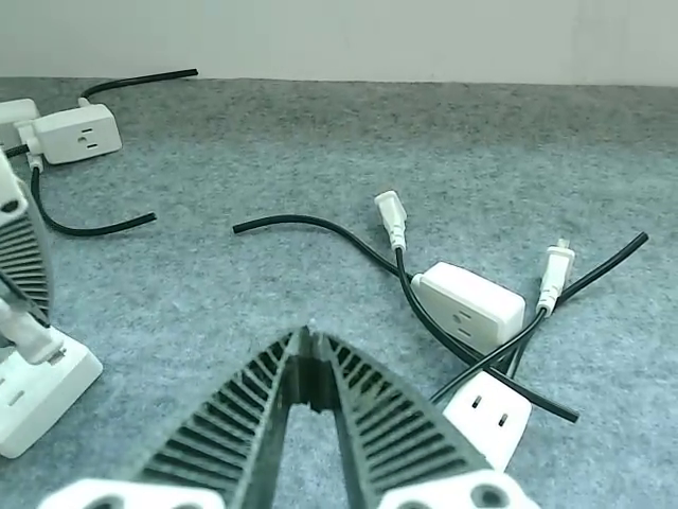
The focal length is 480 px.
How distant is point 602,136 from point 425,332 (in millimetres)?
239

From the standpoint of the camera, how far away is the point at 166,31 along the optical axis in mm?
405

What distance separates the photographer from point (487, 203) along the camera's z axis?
12.10 inches

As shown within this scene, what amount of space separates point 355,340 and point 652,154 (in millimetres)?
273

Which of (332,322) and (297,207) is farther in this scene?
(297,207)

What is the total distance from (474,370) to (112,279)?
7.39 inches

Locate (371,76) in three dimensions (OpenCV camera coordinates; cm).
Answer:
(1.7, -16.1, 42.9)

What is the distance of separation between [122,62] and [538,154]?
1.177ft

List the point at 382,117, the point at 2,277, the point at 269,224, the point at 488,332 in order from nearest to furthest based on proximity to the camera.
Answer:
the point at 2,277 → the point at 488,332 → the point at 269,224 → the point at 382,117

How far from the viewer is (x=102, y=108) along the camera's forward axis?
336mm

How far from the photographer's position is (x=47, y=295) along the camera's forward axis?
0.175 metres

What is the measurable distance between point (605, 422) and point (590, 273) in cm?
7.9

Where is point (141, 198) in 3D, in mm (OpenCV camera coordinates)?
(-132, -36, 301)

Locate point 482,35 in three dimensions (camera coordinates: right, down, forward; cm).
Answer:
(10.9, -18.5, 40.2)

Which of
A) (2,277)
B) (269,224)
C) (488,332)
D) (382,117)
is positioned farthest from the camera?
(382,117)

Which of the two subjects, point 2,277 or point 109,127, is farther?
point 109,127

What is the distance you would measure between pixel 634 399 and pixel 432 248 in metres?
0.122

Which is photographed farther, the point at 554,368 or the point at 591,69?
the point at 591,69

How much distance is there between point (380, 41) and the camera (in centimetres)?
40.8

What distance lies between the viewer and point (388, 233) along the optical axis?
0.273 metres

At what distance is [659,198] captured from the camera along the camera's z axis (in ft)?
1.028

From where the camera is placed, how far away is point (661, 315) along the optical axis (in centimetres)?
24.7

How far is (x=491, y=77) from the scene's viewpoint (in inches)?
16.87
